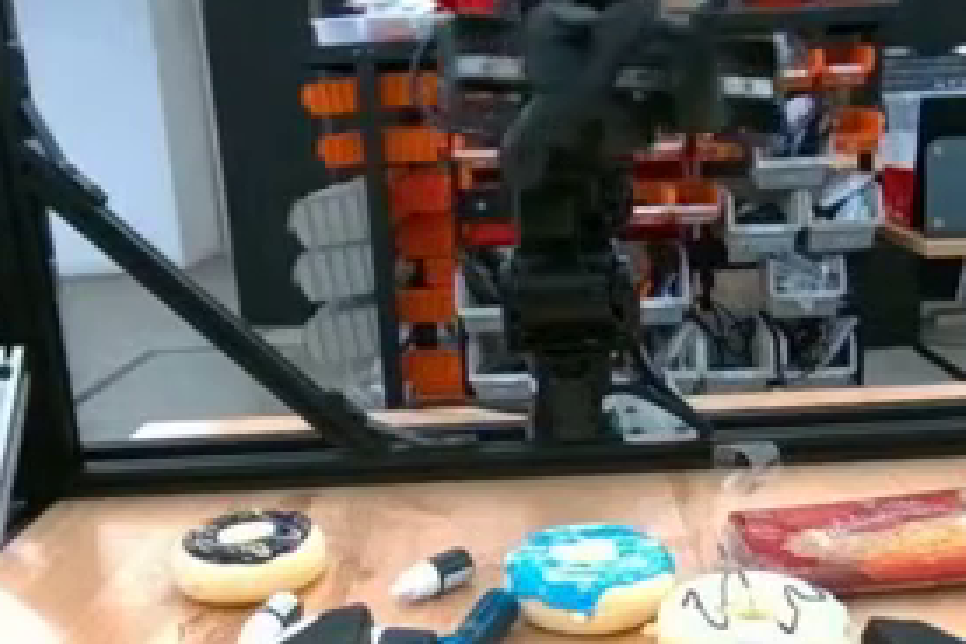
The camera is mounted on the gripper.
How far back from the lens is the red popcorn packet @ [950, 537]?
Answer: 601 mm
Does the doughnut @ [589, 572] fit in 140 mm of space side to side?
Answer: yes
